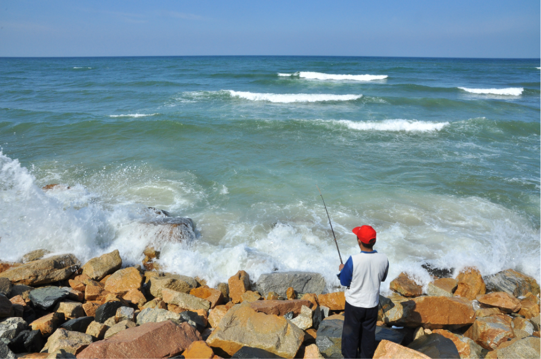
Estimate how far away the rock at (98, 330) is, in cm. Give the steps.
Endpoints: (87, 326), (104, 333)
Physical span ≈ 22.4 cm
Span in pixels = √((104 - 87)² + (333 - 326)²) = 18 px
Focal length ≈ 350 px
Depth = focal length · physical span / span in pixels = 350 · 22.4 / 18 = 435.6 cm
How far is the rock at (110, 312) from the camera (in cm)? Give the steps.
Endpoints: (94, 320), (121, 302)
Physical span ≈ 42.2 cm
Span in pixels = √((121 - 94)² + (320 - 302)²) = 32 px
Depth = focal length · physical span / span in pixels = 350 · 42.2 / 32 = 461.6 cm
